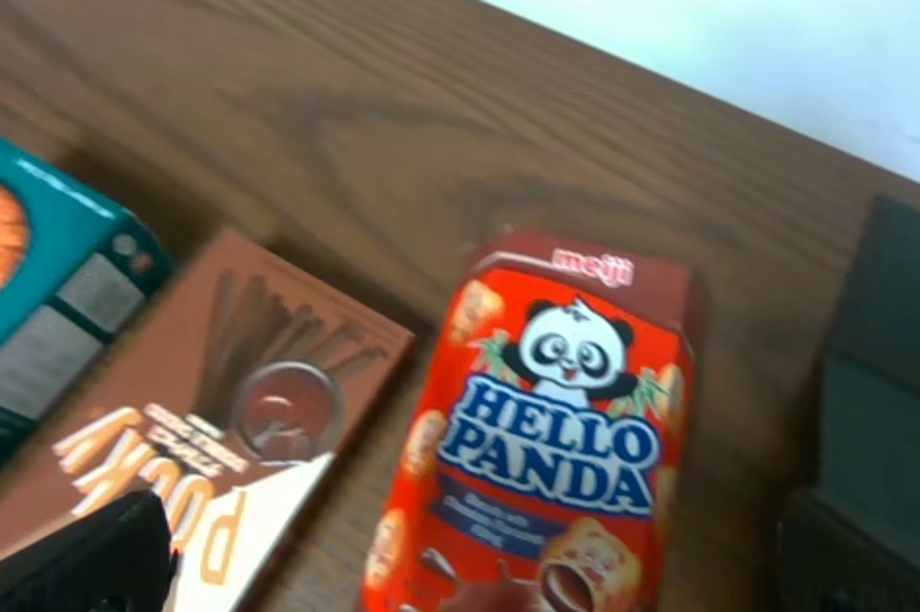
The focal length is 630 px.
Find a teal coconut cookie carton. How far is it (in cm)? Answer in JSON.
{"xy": [6, 267], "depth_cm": 19.2}
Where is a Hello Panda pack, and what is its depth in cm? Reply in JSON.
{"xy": [512, 572], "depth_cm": 15.9}
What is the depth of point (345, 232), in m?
0.25
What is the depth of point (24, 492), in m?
0.18
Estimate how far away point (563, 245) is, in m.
0.20
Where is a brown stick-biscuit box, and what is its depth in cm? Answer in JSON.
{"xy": [212, 418], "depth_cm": 19.0}
